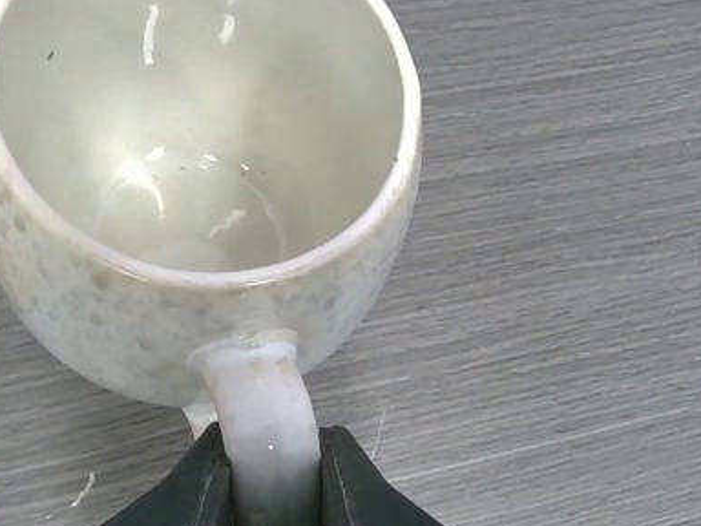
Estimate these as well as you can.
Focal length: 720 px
To get rid of the cream-white speckled mug with a single half-width crop, which side should I cut away, right or left? Answer: left
To move the cream-white speckled mug farther from the middle of the picture, which way would it have to go, left or right? Answer: left
